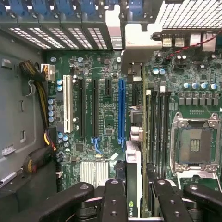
**6 inches: is the square silver processor socket near (194, 146) wider than that? Yes or no?**
no

**The square silver processor socket near (194, 146) is how far from the camera? Reply in plain English.**
The square silver processor socket near (194, 146) sits about 11.2 inches away.

**Tell me: the gpu near (133, 159) or the green motherboard near (198, 69), which is nearer the camera? Reply in plain English.**
The gpu, it seems.

